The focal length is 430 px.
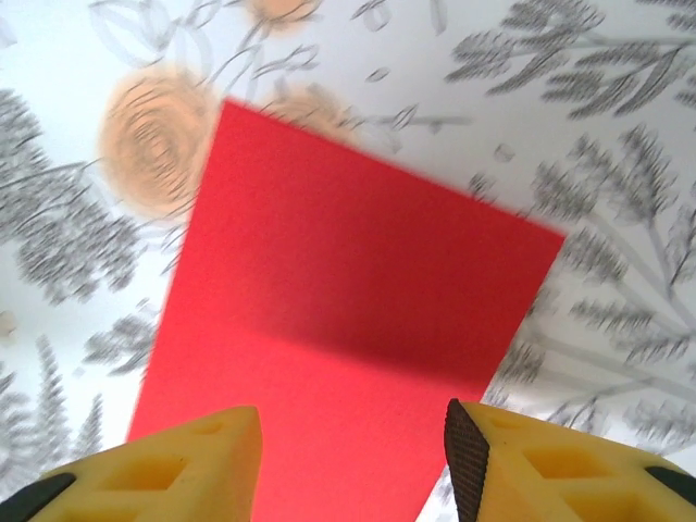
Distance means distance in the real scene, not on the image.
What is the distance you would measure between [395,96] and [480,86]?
0.066 feet

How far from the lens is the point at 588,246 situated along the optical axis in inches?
3.91

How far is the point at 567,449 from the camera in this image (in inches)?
2.76

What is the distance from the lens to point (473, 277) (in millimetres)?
106

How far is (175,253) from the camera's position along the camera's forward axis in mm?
127

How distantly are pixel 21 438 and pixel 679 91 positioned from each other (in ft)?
0.75

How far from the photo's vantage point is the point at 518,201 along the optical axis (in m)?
0.10

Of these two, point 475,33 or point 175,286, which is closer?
point 475,33

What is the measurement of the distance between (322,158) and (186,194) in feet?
0.14

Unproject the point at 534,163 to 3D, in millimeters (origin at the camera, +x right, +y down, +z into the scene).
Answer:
(43, -23, 99)

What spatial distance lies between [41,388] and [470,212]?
158 mm

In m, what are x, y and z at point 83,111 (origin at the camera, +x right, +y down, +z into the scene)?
(-0.081, -0.045, 0.127)

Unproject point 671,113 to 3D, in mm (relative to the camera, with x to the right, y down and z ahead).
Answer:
(69, -32, 91)

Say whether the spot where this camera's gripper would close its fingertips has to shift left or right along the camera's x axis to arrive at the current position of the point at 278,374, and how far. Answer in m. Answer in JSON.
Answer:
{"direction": "left", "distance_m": 0.022}

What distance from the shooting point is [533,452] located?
0.231 ft

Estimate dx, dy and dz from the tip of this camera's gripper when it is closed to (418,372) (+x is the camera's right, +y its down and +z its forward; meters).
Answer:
(0.017, -0.006, 0.020)

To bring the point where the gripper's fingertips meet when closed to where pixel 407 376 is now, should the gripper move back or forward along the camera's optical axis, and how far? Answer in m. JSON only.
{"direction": "forward", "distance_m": 0.021}

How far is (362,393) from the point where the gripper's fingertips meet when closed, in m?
0.03

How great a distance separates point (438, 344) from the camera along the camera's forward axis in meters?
0.11

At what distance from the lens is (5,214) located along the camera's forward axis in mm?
141

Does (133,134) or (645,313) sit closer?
(645,313)

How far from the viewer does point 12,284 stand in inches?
5.72

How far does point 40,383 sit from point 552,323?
17.0cm

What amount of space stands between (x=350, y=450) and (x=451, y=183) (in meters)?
0.08

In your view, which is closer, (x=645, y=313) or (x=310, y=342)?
(x=645, y=313)
